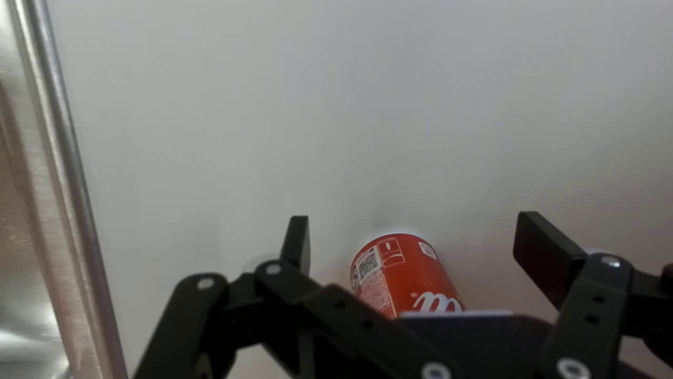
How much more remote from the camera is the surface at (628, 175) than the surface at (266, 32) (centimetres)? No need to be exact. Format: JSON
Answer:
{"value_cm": 5}
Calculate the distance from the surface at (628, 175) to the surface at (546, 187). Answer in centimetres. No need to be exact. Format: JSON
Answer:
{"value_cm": 5}
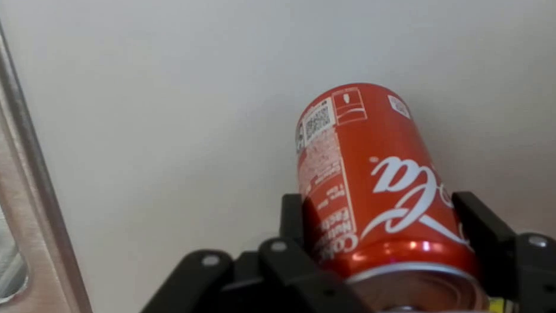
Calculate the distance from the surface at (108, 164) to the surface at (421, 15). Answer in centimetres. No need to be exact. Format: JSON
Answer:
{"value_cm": 19}
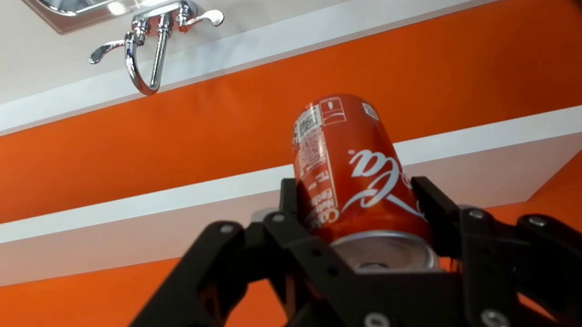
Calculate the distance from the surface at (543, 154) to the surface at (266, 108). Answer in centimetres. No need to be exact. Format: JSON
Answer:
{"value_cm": 46}
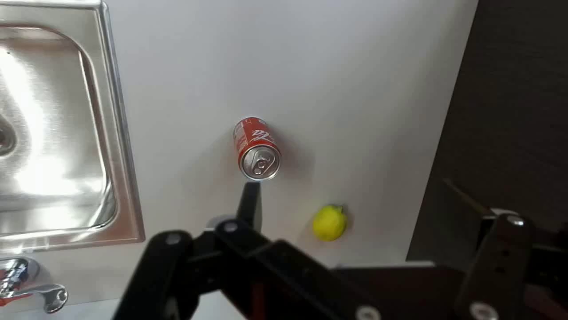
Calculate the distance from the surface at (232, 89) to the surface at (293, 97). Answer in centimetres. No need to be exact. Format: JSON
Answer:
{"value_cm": 9}
